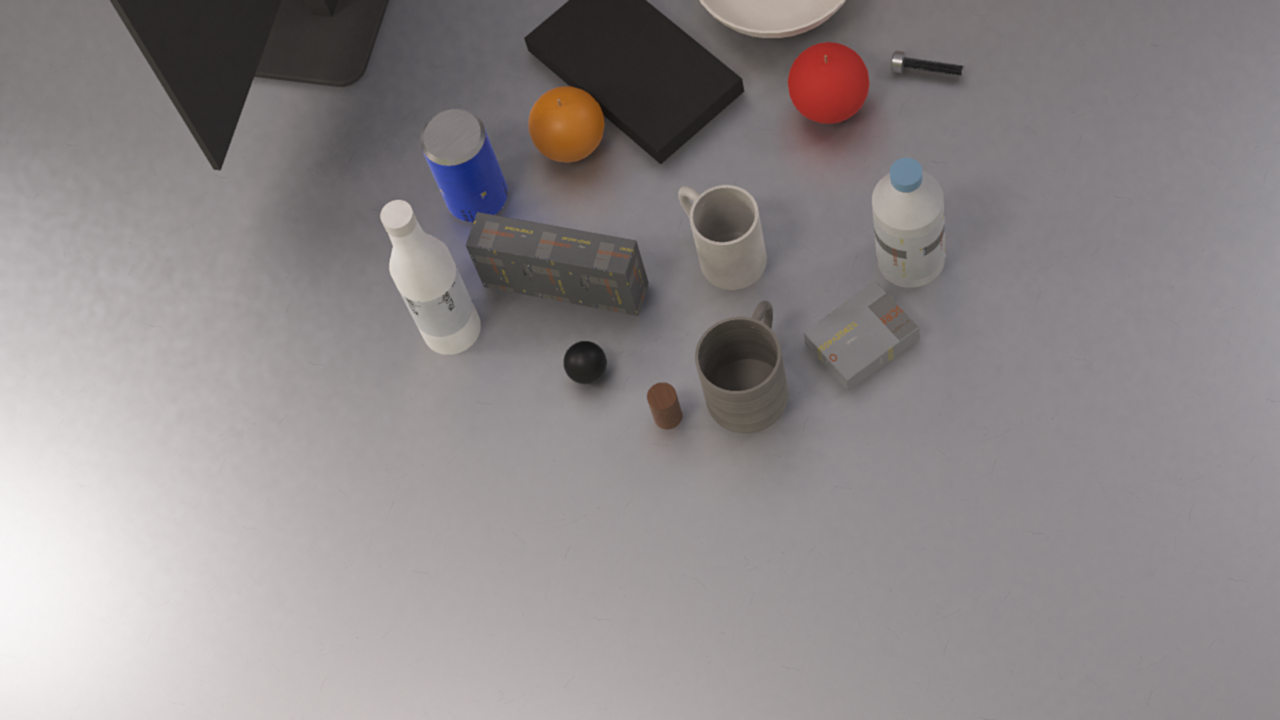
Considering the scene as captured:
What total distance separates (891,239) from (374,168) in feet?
1.887

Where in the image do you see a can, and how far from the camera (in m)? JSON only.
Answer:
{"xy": [464, 164], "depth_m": 2.109}

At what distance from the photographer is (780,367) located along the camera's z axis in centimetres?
200.1

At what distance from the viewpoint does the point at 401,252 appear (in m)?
1.990

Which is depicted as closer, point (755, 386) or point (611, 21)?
point (755, 386)

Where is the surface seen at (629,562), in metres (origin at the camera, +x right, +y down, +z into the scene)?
(-0.010, 0.192, 2.021)

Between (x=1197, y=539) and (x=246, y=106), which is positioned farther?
(x=246, y=106)

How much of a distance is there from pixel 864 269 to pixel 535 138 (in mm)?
364

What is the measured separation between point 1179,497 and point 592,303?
0.600 meters

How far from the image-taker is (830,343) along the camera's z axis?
2.064m

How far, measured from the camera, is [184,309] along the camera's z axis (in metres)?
2.216

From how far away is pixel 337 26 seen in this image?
233.6 cm

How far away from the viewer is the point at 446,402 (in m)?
2.124

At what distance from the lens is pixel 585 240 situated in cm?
208.0

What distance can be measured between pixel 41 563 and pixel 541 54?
2.407 ft

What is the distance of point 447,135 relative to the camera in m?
2.117

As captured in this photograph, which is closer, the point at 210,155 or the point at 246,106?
the point at 210,155

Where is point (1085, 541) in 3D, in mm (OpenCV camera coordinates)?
(410, 167, 1966)

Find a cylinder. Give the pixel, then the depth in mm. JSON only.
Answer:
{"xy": [664, 405], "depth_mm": 2037}
